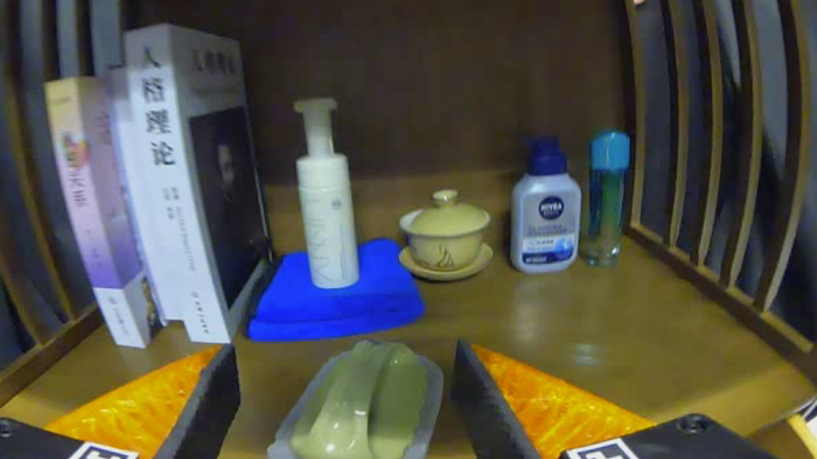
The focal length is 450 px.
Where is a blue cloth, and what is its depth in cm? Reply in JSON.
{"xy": [302, 310], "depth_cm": 31.9}
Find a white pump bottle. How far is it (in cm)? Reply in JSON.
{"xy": [325, 194], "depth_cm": 35.2}
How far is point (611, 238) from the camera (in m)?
0.361
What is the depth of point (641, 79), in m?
0.383
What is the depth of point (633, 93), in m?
0.394
